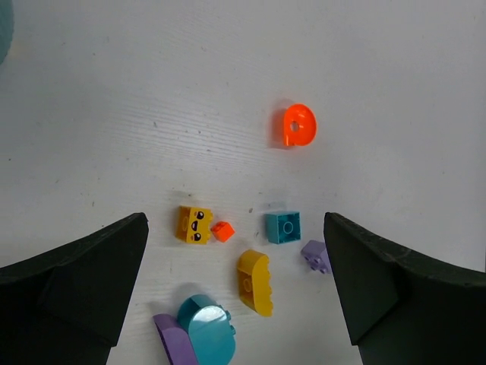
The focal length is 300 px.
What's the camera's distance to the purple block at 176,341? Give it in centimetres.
Around 24.9 cm
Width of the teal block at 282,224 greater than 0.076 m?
Nope
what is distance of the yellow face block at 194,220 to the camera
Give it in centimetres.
Around 25.9 cm
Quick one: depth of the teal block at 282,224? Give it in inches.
Around 12.5 in
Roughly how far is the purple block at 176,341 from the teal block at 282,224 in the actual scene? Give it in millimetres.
Around 150 mm
